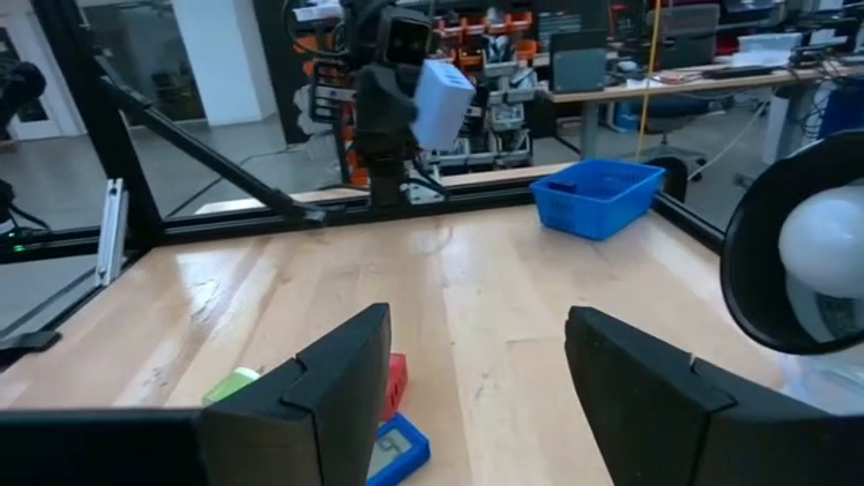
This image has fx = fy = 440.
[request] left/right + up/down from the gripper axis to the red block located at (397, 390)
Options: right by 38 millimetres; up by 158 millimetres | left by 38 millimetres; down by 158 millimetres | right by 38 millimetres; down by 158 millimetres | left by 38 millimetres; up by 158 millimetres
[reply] left by 38 millimetres; down by 158 millimetres
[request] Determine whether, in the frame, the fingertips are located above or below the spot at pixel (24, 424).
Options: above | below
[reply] above
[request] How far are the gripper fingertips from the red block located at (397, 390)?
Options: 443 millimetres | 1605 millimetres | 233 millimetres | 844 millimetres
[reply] 233 millimetres
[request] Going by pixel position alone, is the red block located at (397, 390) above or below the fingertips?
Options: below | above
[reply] below
